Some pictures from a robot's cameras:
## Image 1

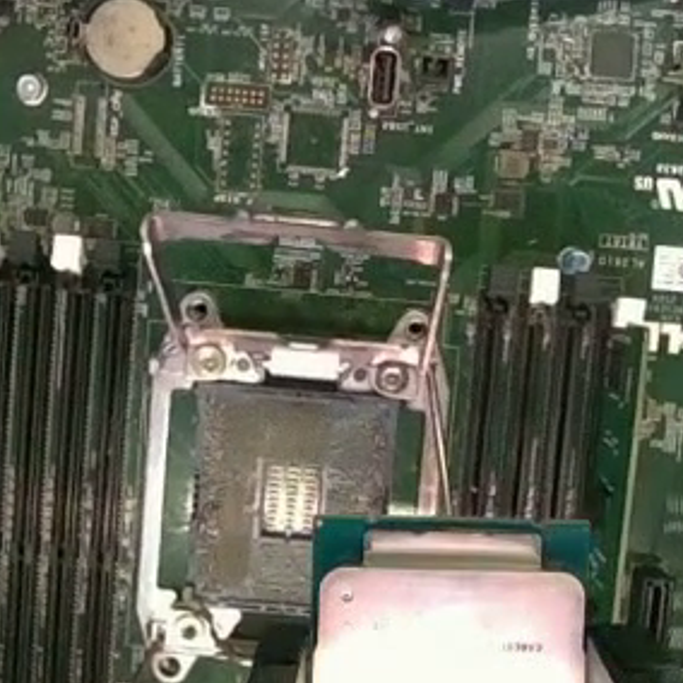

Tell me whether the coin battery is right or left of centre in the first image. Left.
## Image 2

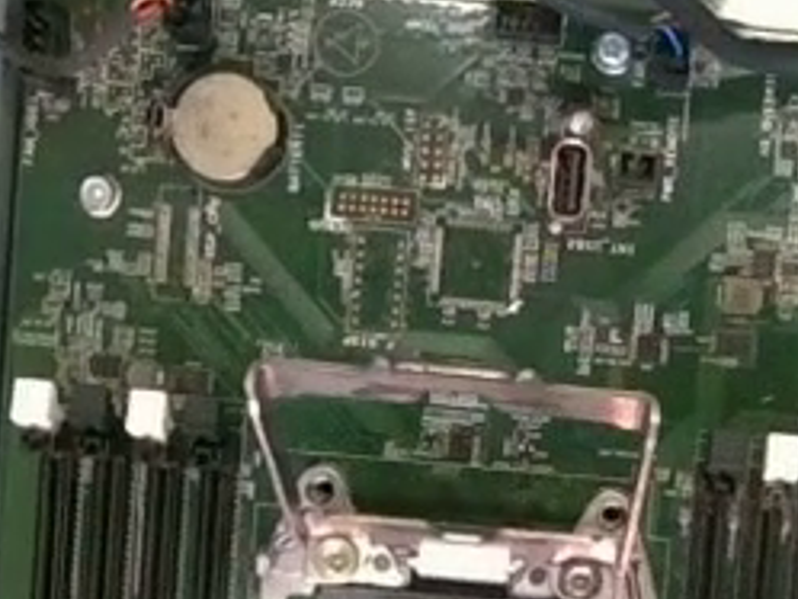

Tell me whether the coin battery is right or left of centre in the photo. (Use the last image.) Left.
